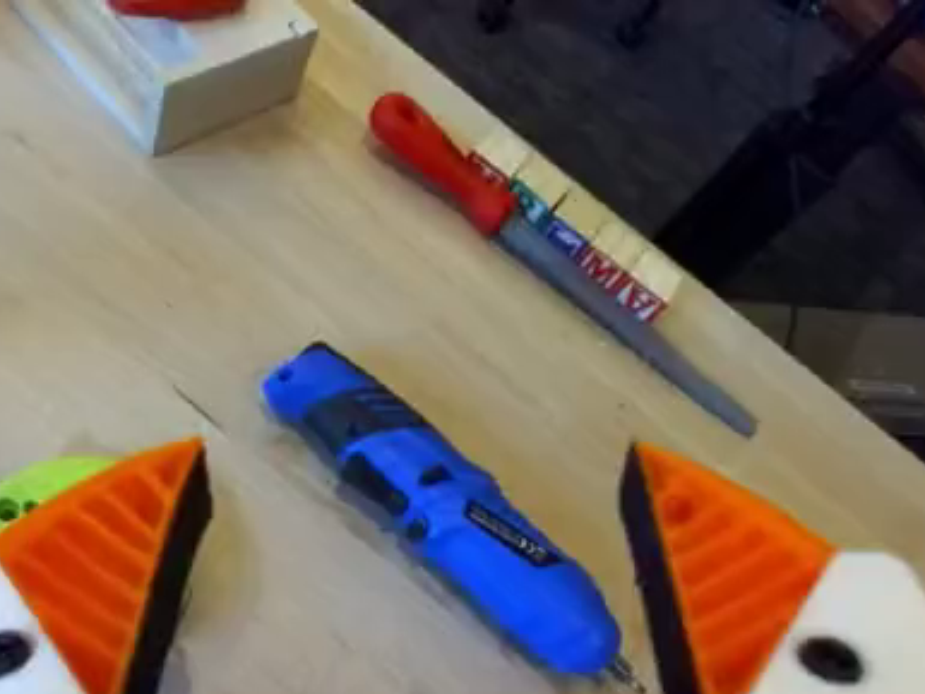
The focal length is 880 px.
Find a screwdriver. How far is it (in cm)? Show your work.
Position in the image: (440, 500)
Edges: (285, 363), (630, 680)
Size in the image = sqrt((630 - 285)^2 + (680 - 363)^2) = 469 px
Physical size ≈ 22.9 cm
Depth = focal length * physical size / size in the image = 880 * 22.9 / 469 = 43.0 cm
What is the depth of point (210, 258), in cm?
46.4
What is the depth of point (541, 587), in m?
0.391
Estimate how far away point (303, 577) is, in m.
0.401
